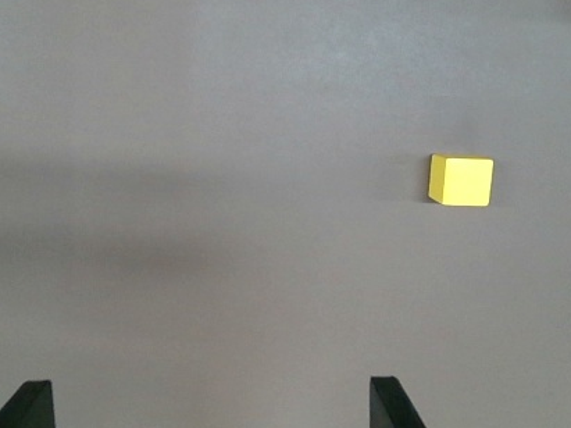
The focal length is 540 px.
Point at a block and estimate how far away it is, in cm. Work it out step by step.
Position in the image: (460, 181)
Edge pixels: (428, 179), (490, 183)
Size in the image = sqrt((490 - 428)**2 + (183 - 179)**2) = 62 px
Actual size ~ 6.4 cm
Depth = focal length * actual size / size in the image = 540 * 6.4 / 62 = 55.7 cm
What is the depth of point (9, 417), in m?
0.126
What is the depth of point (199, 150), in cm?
60.5
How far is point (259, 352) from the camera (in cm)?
64.5
